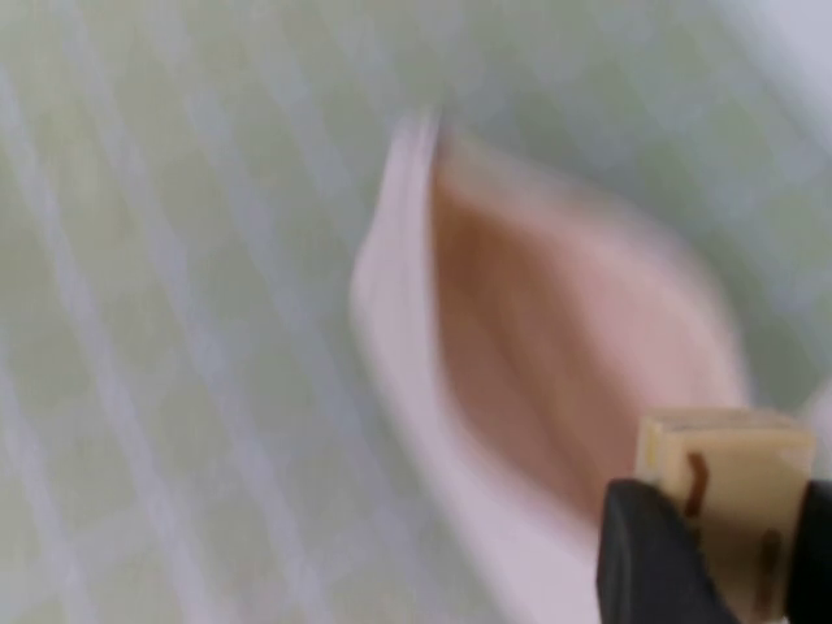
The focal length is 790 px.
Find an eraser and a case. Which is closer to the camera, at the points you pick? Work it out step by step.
Eraser: pixel (723, 484), depth ≈ 10.8 cm
Case: pixel (545, 350), depth ≈ 35.0 cm
Compare the depths: 10.8 < 35.0
Answer: eraser
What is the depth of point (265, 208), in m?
0.370
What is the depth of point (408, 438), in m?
0.338
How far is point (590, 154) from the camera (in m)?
0.384
